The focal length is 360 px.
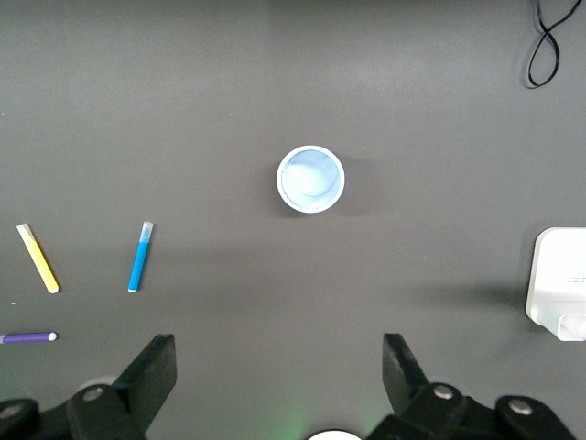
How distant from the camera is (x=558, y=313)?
1.771 ft

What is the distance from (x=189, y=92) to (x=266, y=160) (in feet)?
0.53

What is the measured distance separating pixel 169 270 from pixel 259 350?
217 mm

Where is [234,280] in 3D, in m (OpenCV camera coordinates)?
(-0.106, 0.104, 0.619)

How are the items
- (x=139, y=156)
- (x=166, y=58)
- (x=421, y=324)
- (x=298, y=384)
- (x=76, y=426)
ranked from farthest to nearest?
(x=298, y=384) > (x=421, y=324) > (x=139, y=156) > (x=166, y=58) > (x=76, y=426)

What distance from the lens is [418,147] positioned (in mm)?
552

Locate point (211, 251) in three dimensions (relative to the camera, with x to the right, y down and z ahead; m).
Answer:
(-0.143, 0.052, 0.609)

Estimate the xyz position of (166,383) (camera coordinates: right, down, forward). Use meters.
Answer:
(-0.052, 0.065, 0.142)

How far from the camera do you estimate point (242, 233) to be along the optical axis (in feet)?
1.97

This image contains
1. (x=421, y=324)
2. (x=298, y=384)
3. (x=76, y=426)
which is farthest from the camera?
(x=298, y=384)

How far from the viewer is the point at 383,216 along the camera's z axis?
580 mm

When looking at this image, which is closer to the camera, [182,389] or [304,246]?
[304,246]

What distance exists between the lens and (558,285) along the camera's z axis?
22.69 inches

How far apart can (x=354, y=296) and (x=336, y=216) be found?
0.14 metres

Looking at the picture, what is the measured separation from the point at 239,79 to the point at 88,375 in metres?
0.62

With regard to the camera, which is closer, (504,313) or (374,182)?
(374,182)

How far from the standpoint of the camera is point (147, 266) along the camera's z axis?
0.62 metres

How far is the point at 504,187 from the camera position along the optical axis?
1.834 ft

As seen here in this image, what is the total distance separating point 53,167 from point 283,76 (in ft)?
1.35

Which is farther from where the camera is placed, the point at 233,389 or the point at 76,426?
the point at 233,389

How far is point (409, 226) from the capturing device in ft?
1.91

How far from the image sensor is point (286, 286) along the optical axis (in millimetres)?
617
